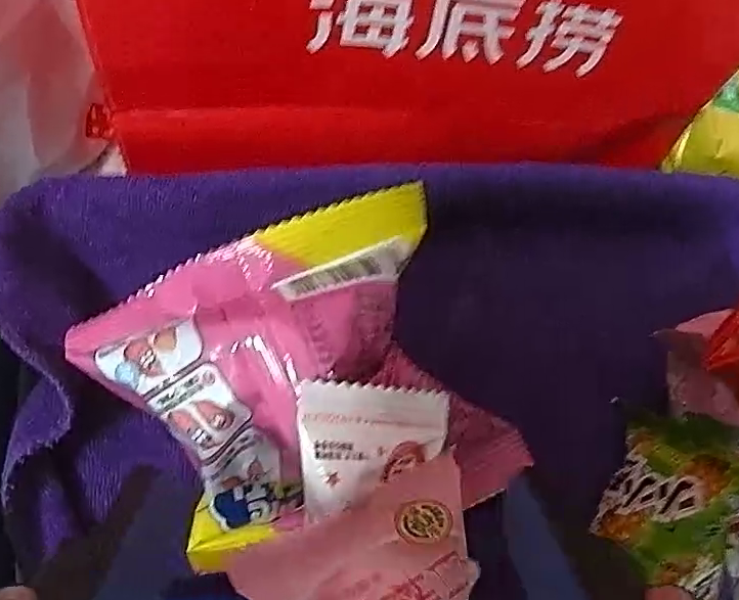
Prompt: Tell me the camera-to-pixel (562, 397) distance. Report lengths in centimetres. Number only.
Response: 21.7

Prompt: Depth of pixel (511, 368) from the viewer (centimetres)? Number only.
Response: 21.8

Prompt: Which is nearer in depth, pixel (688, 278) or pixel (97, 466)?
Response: pixel (97, 466)

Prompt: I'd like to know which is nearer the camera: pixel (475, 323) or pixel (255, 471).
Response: pixel (255, 471)

